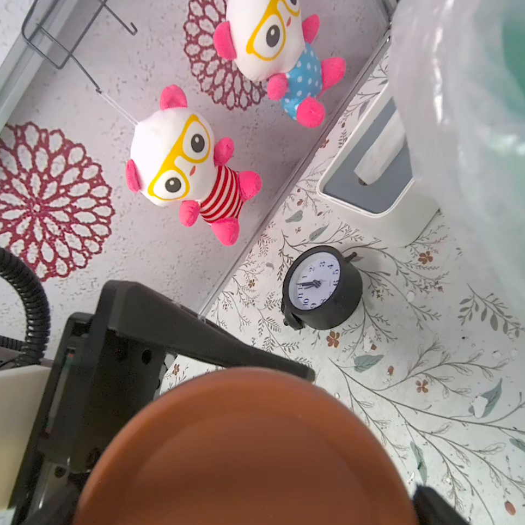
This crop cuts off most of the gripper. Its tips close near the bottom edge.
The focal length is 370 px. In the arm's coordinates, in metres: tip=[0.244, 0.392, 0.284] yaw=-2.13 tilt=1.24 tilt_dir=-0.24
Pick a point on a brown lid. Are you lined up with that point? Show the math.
Brown lid: at (242, 508)
Going straight down, the gripper lands at: (248, 510)
Offset right in the image ≈ 0.015 m
Offset up in the image ≈ -0.003 m
Image right, in the arm's axes = (cos(yaw), sin(yaw)) = (cos(-2.13), sin(-2.13)) = (-0.531, -0.848)
Image up, in the arm's axes = (-sin(yaw), cos(yaw)) = (0.848, -0.531)
Move = offset right · image right + offset up · image up = 0.015 · (-0.531, -0.848) + (-0.003) · (0.848, -0.531) = (-0.011, -0.011) m
Goal = tip + move = (0.244, 0.392) + (-0.011, -0.011) = (0.233, 0.381) m
Distance to move = √((-0.011)² + (-0.011)²) = 0.016 m
Lined up (within 0.02 m)? 0.016 < 0.02, so yes
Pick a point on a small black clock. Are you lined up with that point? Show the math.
Small black clock: at (321, 288)
Going straight down, the gripper lands at: (248, 510)
Offset right in the image ≈ -0.084 m, ignoring height (the point only appears right of the landing spot because of the viewpoint)
Offset up in the image ≈ 0.248 m
Image right, in the arm's axes = (cos(yaw), sin(yaw)) = (cos(-2.13), sin(-2.13)) = (-0.531, -0.848)
Image up, in the arm's axes = (-sin(yaw), cos(yaw)) = (0.848, -0.531)
Move = offset right · image right + offset up · image up = -0.084 · (-0.531, -0.848) + 0.248 · (0.848, -0.531) = (0.255, -0.060) m
Goal = tip + move = (0.244, 0.392) + (0.255, -0.060) = (0.499, 0.332) m
Distance to move = √(0.255² + (-0.060)²) = 0.262 m
Lined up (within 0.02 m)? 0.262 ≥ 0.02, so no
